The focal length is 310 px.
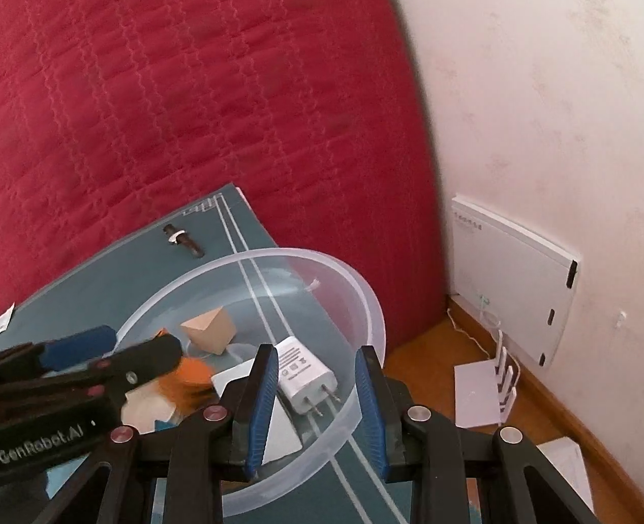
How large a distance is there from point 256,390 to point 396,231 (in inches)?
30.66

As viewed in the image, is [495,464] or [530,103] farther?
[530,103]

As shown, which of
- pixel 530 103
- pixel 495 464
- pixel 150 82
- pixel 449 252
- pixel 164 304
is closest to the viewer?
pixel 495 464

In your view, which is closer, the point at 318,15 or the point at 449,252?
the point at 318,15

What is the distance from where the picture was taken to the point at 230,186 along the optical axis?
60.7 centimetres

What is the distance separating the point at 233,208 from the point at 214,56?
32.8 cm

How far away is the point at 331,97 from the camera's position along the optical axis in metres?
0.619

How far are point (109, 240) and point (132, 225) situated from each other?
6.9 centimetres

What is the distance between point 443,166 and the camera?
0.766 meters

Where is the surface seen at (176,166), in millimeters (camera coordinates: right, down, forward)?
(-295, -196, 569)

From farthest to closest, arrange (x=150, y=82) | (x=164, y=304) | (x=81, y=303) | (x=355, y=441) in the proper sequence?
(x=150, y=82)
(x=81, y=303)
(x=164, y=304)
(x=355, y=441)

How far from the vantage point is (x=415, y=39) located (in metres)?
0.607

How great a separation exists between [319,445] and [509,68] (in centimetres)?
64.1

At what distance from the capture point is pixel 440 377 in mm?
902

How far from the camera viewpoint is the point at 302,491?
0.438 ft

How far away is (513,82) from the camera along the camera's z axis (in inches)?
17.17

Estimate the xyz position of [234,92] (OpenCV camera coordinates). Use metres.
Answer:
(-0.174, -0.341, 0.547)

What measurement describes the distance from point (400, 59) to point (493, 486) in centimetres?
80.7

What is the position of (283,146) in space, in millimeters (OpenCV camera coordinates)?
(-79, -245, 630)

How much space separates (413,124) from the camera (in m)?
0.715

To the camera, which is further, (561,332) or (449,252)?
(449,252)

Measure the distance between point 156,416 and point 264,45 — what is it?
65.1 centimetres

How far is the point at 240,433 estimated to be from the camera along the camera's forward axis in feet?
0.225
